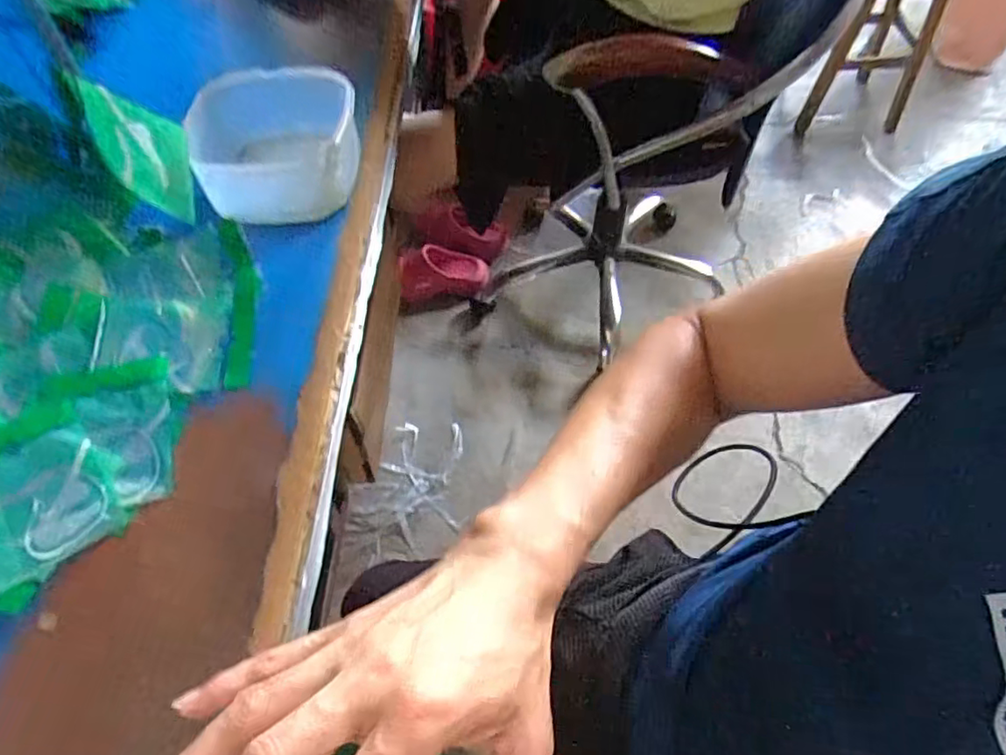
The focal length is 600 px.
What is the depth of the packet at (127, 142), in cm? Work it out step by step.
Endpoints: (75, 77), (193, 222)
True size: about 17.4 cm
Size in pixels = sqrt((193 - 75)^2 + (222 - 77)^2) = 187 px
Distance from the camera = focal length * true size / size in pixels = 600 * 17.4 / 187 = 55.8 cm
